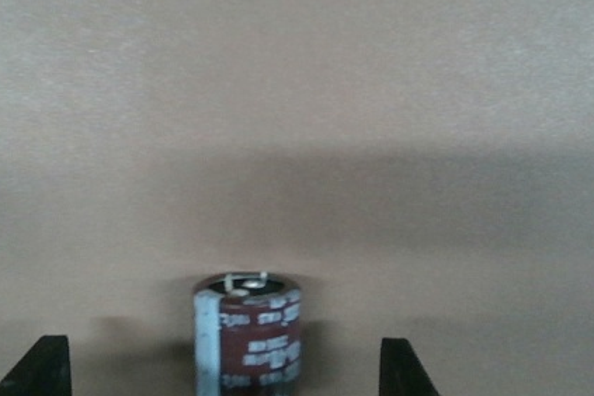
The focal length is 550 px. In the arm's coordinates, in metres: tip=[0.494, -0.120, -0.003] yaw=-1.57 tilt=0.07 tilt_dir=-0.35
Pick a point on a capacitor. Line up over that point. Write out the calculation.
Capacitor: pixel (246, 311)
Going straight down, the gripper lands at: (224, 369)
Error right in the picture ≈ 0.007 m
Error up in the picture ≈ 0.025 m
Picture right, in the arm's axes = (cos(yaw), sin(yaw)) = (cos(-1.57), sin(-1.57)) = (0.001, -1.000)
Picture up, in the arm's axes = (-sin(yaw), cos(yaw)) = (1.000, 0.001)
Move = error right · picture right + error up · picture up = 0.007 · (0.001, -1.000) + 0.025 · (1.000, 0.001) = (0.025, -0.007) m
Target = tip + move = (0.494, -0.120) + (0.025, -0.007) = (0.519, -0.127) m
Length of the move = √(0.025² + (-0.007)²) = 0.026 m
Already lined up (within 0.02 m)? 0.026 ≥ 0.02, so no
